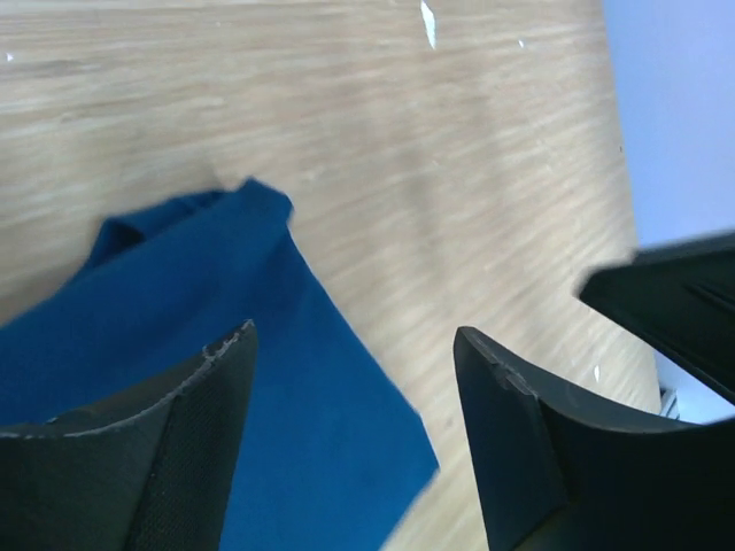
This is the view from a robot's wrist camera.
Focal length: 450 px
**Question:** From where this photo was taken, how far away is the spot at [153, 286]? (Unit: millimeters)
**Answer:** ~170 millimetres.

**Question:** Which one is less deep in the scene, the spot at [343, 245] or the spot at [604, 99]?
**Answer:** The spot at [343, 245].

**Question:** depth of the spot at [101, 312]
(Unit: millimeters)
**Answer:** ~162 millimetres.

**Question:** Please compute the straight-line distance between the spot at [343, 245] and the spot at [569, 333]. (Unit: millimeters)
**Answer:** ~283 millimetres.

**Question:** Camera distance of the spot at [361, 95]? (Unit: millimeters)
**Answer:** ~266 millimetres.

